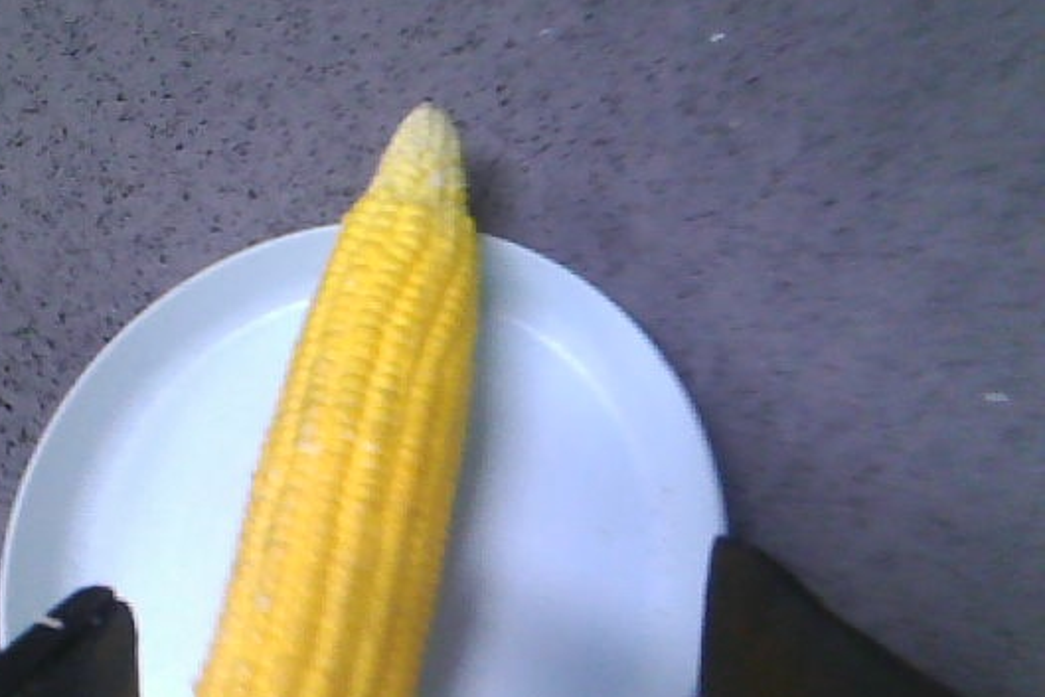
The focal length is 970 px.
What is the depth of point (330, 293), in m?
0.235
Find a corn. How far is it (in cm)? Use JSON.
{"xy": [305, 692], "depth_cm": 20.5}
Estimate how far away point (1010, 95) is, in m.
0.278
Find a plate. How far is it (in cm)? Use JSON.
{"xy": [560, 678], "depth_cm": 24.1}
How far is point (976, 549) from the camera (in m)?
0.241
